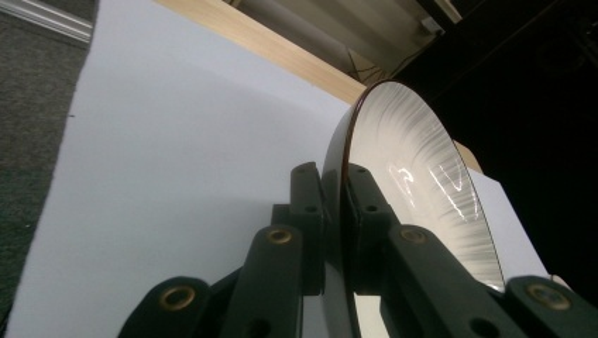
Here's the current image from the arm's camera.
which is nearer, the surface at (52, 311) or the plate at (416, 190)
the surface at (52, 311)
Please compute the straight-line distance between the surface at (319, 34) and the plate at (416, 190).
78.3 inches
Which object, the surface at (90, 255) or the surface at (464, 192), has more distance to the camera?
the surface at (464, 192)
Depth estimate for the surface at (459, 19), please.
49.6 inches
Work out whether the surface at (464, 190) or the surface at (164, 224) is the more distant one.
the surface at (464, 190)
